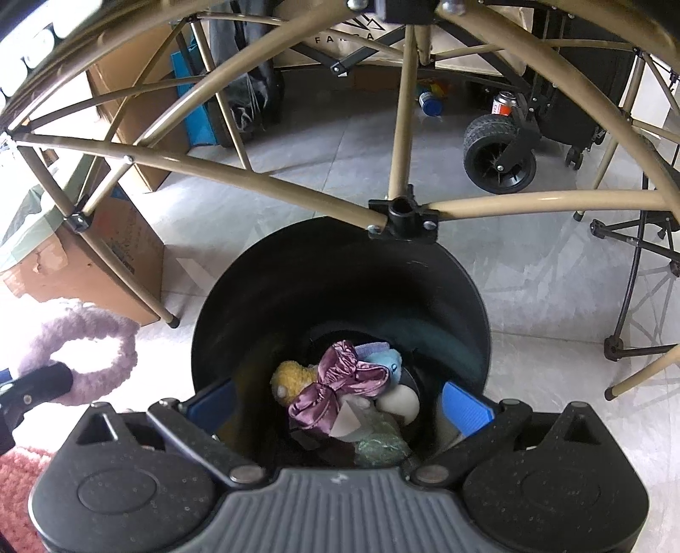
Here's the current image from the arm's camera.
lens-to-spot at 445,227 distance (cm):
59.9
lens-to-spot at 595,370 distance (cm):
42.0
lens-to-spot at 299,367 distance (cm):
37.7
lens-to-spot at 474,366 distance (cm):
21.9
lens-to-spot at 263,360 distance (cm):
34.5
